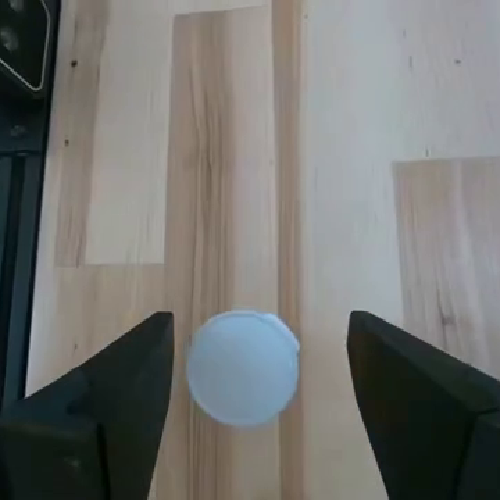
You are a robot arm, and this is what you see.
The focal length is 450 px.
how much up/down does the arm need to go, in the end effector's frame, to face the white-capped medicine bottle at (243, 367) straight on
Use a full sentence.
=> Relative to where the jaws point in the wrist view, the white-capped medicine bottle at (243, 367) is 3 millimeters down.
